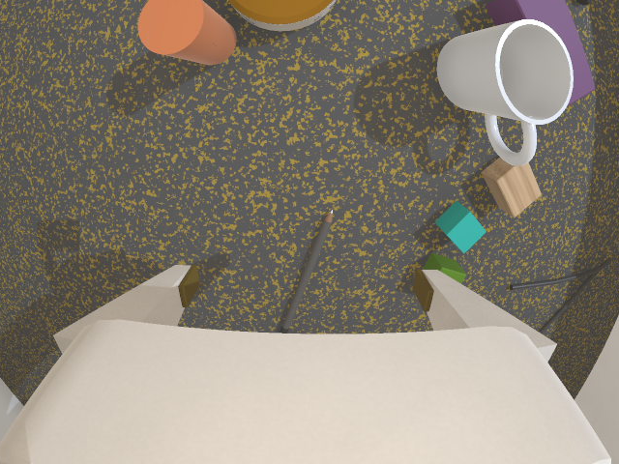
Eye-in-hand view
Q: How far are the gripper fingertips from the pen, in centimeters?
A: about 15.9 cm
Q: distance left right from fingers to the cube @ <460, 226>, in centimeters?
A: 12.8 cm right
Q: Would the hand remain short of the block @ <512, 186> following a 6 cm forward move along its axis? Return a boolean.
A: true
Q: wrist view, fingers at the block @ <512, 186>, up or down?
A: up
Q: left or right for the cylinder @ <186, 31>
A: left
